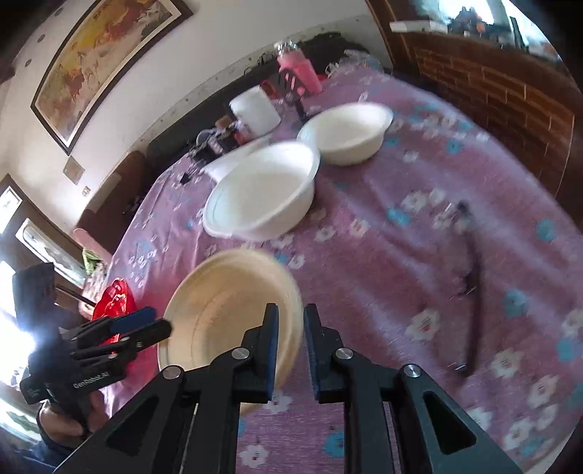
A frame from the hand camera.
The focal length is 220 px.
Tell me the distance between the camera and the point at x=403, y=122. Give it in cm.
26.0 centimeters
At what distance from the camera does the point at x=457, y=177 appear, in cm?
17.9 centimeters
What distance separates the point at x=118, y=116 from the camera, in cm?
129.7 centimeters
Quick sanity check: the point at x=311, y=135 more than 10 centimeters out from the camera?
yes
